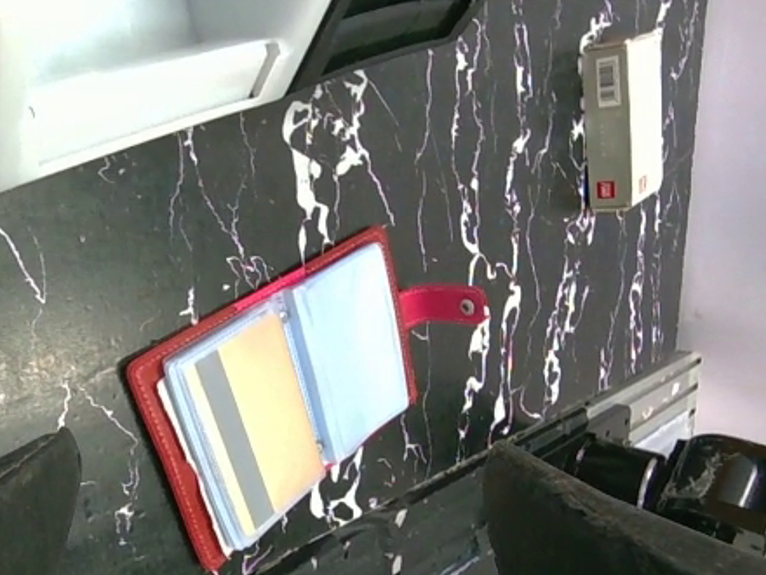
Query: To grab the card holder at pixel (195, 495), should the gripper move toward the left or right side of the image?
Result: left
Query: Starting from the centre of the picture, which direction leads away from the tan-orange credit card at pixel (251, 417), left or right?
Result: right
